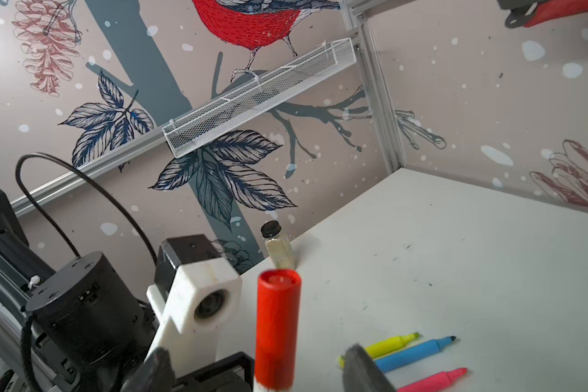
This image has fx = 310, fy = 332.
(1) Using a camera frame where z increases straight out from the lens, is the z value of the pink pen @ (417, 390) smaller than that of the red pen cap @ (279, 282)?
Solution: No
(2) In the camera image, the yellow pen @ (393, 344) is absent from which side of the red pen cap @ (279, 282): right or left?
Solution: Left
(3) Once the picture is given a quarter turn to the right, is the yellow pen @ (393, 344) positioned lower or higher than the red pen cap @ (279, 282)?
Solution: Lower
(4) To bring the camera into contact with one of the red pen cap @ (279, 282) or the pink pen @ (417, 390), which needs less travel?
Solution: The red pen cap
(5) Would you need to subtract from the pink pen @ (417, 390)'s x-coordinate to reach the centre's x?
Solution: Yes
